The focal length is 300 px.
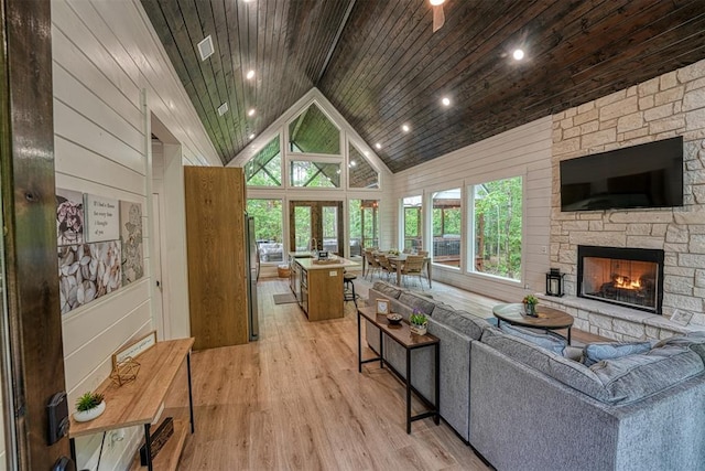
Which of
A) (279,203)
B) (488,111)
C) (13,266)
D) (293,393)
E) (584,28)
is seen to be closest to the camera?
(13,266)

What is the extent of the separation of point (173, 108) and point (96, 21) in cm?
159

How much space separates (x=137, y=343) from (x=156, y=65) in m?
2.21

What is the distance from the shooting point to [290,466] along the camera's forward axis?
1926 mm

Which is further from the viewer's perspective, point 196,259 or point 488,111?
point 488,111

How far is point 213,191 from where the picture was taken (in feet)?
11.8

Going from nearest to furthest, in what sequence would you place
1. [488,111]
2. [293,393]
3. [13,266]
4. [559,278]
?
1. [13,266]
2. [293,393]
3. [559,278]
4. [488,111]

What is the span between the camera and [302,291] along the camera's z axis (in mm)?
5379

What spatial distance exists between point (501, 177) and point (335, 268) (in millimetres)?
3466

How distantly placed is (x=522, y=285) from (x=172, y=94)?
5.59 m

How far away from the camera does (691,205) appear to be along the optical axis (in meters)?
3.17

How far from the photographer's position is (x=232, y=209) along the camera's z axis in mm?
3648

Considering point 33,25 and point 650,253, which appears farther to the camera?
point 650,253

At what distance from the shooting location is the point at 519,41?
381 cm

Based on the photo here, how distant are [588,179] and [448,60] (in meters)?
2.64

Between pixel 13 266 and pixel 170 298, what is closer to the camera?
pixel 13 266

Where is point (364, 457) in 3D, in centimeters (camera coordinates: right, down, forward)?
(8, 145, 198)

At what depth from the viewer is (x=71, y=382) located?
1267mm

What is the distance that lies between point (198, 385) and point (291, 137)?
276 inches

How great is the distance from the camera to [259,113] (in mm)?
6301

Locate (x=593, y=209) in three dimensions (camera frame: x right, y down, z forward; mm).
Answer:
(3202, -352, 4012)

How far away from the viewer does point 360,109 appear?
7.59m

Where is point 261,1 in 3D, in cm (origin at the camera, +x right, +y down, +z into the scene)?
(-92, -237, 306)
